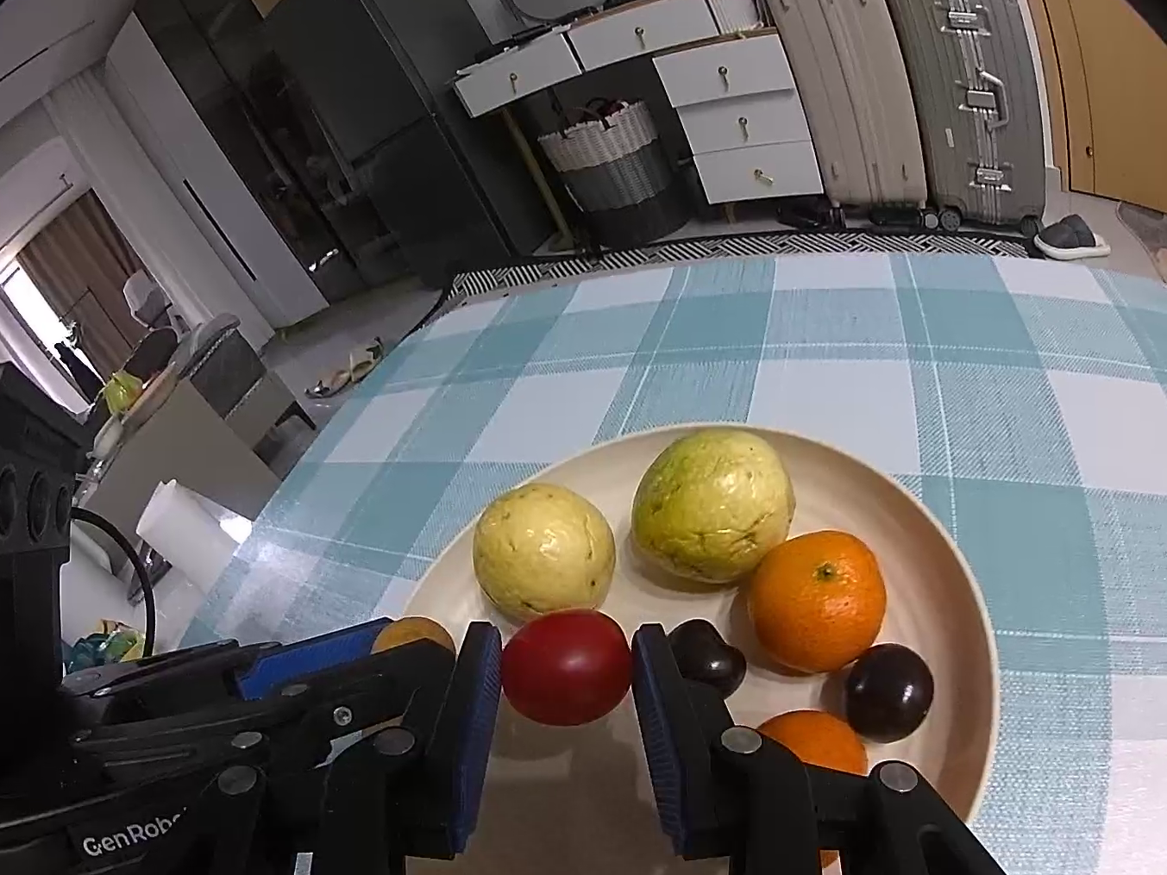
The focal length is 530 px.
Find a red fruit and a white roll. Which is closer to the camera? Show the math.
Red fruit: pixel (566, 669), depth ≈ 11.4 cm
White roll: pixel (183, 534), depth ≈ 44.5 cm
Comparison: 11.4 < 44.5
Closer: red fruit
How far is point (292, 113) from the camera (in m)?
1.572
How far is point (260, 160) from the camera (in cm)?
184.0
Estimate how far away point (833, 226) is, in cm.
117.7
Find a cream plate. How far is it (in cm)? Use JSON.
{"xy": [963, 571], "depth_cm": 11.4}
